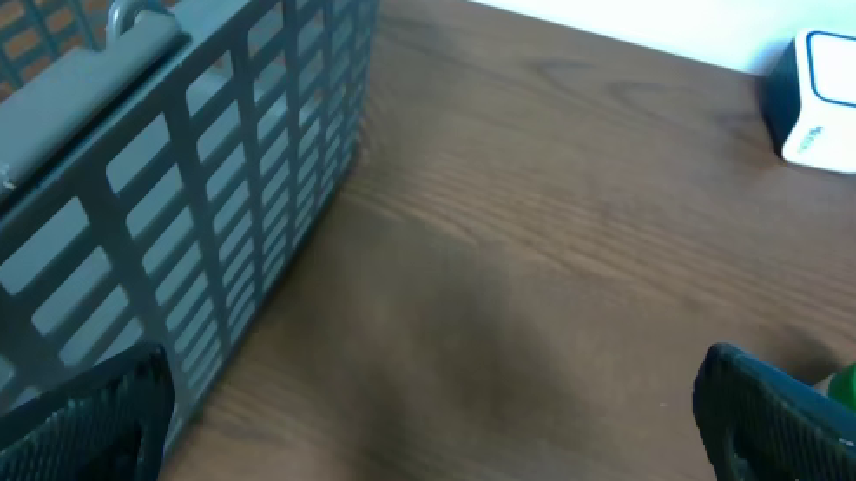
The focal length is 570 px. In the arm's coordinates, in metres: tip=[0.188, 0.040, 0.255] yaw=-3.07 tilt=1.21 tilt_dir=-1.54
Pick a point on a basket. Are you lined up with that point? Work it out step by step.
Basket: at (91, 228)
Going straight down, the gripper lands: below the picture
Gap right in the picture ≈ -0.087 m
Gap up in the picture ≈ 0.051 m
Picture right, in the arm's axes = (cos(yaw), sin(yaw)) = (cos(-3.07), sin(-3.07)) = (-0.997, -0.072)
Picture up, in the arm's axes = (-sin(yaw), cos(yaw)) = (0.072, -0.997)
Move = gap right · picture right + gap up · picture up = -0.087 · (-0.997, -0.072) + 0.051 · (0.072, -0.997) = (0.090, -0.045) m
Target = tip + move = (0.188, 0.040) + (0.090, -0.045) = (0.278, -0.005) m
Distance to move = √(0.090² + (-0.045)²) = 0.101 m
Lined up (within 0.02 m)? 0.101 ≥ 0.02, so no
